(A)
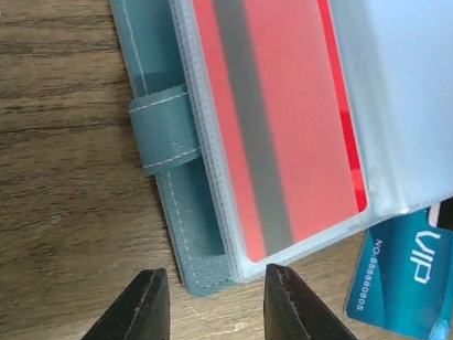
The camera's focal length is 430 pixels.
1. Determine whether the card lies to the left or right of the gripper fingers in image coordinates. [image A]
Right
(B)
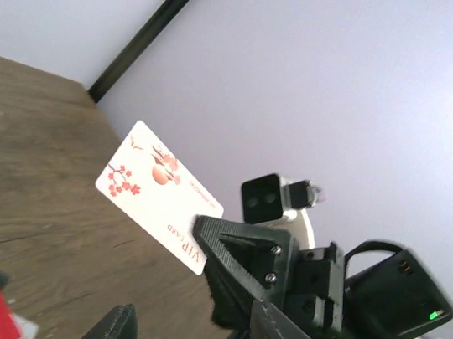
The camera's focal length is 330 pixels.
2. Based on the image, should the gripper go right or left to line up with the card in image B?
Left
